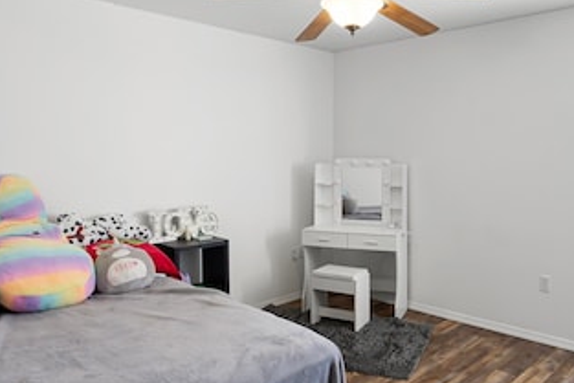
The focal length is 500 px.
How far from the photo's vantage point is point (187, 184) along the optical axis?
166 inches

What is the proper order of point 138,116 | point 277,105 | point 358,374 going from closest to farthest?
point 358,374 < point 138,116 < point 277,105

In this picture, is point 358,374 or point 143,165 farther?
point 143,165

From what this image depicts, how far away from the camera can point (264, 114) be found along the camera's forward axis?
4.63 metres

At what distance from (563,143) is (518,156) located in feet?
1.22

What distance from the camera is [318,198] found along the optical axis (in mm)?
4742

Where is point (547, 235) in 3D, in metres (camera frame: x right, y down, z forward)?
(1.95, 0.33, 3.48)

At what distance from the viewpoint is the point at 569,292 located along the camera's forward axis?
3379 mm

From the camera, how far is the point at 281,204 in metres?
4.81

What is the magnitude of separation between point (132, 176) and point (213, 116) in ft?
2.69

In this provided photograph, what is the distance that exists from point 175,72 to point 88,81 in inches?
25.0

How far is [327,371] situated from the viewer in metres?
2.27

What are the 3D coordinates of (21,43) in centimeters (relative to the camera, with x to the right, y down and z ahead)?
(-161, -94, 341)

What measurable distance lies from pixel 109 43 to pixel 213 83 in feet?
2.78

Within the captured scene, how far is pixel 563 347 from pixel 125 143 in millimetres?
3507

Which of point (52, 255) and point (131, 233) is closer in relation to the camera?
point (52, 255)

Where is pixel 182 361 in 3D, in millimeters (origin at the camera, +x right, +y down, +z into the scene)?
(-377, 649, 2105)

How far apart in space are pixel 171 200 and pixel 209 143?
56 centimetres

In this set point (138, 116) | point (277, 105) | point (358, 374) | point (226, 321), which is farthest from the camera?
point (277, 105)

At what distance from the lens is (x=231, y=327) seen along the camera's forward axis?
8.03ft

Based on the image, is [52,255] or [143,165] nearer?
[52,255]

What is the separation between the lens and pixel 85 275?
2994 mm

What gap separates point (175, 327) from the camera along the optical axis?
2484mm
